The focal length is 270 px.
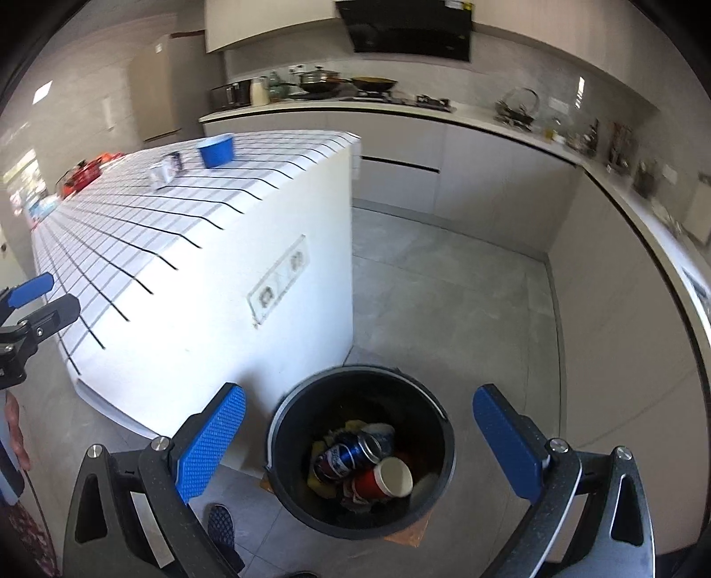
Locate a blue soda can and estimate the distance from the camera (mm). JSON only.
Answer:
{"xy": [346, 456], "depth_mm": 379}

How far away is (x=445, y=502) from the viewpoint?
0.74 m

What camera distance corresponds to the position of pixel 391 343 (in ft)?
3.93

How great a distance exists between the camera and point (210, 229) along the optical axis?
0.925ft

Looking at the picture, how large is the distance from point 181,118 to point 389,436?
277.4 centimetres

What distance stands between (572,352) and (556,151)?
110.8cm

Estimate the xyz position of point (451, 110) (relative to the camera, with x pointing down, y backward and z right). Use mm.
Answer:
(-1228, -1316, 583)

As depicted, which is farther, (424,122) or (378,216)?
(378,216)

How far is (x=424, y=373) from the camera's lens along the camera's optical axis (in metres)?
1.09

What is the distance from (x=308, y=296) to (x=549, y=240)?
166.9 cm

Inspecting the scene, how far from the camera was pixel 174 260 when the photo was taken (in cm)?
24.5

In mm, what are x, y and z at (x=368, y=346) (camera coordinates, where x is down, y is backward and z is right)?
(176, -1185, 43)

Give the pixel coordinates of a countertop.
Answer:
[649,214]

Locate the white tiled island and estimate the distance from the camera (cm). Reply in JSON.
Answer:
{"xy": [199, 285], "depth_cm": 29.7}

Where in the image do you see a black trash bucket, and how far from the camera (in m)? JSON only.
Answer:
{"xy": [284, 436], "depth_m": 0.338}

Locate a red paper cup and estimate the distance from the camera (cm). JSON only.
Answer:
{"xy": [381, 479], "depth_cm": 34.0}

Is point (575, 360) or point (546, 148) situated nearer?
point (575, 360)

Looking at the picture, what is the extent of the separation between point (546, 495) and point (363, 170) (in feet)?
6.30

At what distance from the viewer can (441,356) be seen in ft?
3.77

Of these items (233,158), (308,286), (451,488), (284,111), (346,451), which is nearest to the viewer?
(346,451)

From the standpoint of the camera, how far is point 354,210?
1.94 meters

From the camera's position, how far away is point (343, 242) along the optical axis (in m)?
0.74
